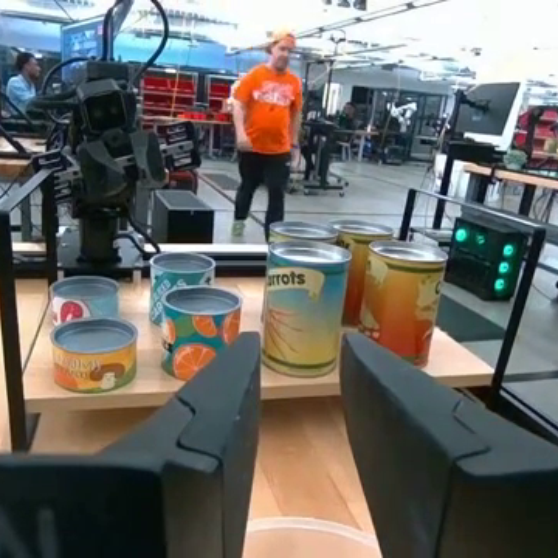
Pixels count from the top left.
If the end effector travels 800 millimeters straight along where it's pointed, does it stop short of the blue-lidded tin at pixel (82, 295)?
No
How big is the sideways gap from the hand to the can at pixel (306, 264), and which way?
Right by 31 millimeters
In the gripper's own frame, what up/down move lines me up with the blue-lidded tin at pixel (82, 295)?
Down by 126 millimeters
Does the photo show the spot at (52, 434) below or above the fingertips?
Below
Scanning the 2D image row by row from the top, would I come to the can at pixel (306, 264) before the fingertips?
Yes
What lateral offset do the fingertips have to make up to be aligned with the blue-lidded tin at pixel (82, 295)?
Left by 173 millimeters
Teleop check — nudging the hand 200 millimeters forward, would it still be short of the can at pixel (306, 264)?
Yes
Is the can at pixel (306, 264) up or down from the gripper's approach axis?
Down
